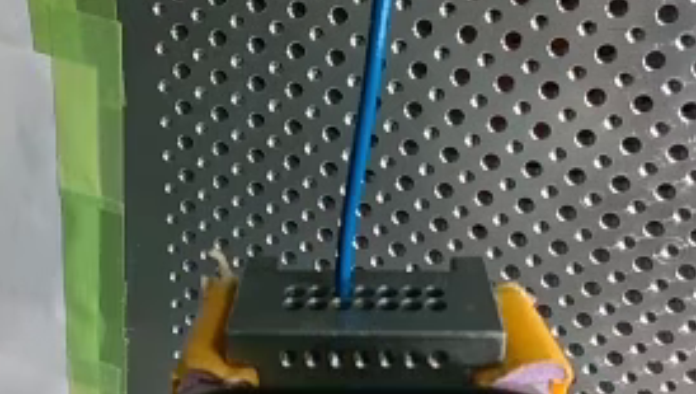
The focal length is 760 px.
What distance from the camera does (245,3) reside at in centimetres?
36.3

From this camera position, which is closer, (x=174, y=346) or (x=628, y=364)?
(x=628, y=364)

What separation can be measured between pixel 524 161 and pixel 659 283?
0.307 ft

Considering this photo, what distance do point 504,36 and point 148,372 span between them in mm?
316

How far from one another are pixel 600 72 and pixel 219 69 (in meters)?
0.182

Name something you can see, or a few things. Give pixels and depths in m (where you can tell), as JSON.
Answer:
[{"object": "blue cable", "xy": [367, 100]}, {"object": "perforated table", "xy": [636, 125], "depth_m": 0.343}, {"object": "dark grey connector", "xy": [367, 311]}]

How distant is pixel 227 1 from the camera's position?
36.5 centimetres

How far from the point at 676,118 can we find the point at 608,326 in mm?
118

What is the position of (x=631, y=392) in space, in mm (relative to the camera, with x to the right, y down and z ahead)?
(152, 105, 411)

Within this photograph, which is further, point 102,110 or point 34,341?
point 34,341

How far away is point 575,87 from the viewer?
0.342 meters

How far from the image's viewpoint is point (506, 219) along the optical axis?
1.264 feet

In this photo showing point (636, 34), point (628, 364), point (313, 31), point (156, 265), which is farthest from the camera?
point (156, 265)

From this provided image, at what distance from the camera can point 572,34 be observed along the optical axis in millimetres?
331

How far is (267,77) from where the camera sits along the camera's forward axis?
1.241 feet

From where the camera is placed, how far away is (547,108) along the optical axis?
0.349 m

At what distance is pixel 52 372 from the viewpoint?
52.8cm

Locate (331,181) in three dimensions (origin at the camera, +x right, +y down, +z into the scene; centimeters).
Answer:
(-0.9, -0.8, 39.8)
